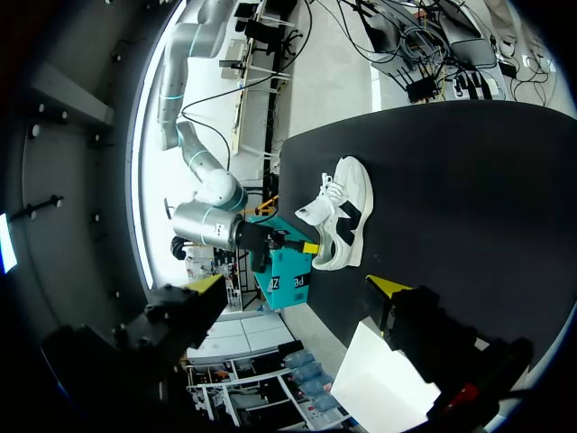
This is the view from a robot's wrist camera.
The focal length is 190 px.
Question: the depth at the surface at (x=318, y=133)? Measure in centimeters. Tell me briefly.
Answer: Along the camera's viewing axis, the surface at (x=318, y=133) is 63.1 centimeters out.

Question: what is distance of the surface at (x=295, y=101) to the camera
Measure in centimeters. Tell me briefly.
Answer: The surface at (x=295, y=101) is at a depth of 252.0 centimeters.

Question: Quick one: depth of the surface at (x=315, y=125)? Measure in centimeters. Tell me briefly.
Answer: The surface at (x=315, y=125) has a depth from the camera of 208.7 centimeters.

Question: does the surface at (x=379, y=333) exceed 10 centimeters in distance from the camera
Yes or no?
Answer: Yes.

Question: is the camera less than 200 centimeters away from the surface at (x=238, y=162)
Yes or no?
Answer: No.

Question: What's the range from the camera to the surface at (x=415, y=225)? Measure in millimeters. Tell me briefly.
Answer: The surface at (x=415, y=225) appears at a camera distance of 323 millimeters.

